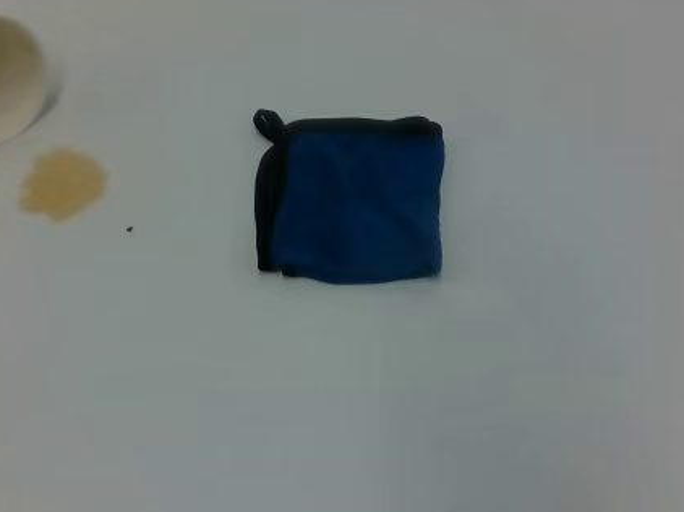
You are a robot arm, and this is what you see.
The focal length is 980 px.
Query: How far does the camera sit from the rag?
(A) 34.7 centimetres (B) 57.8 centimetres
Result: (B) 57.8 centimetres
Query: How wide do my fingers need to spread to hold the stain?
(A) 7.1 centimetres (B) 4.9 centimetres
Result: (B) 4.9 centimetres
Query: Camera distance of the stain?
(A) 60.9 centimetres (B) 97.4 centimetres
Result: (A) 60.9 centimetres
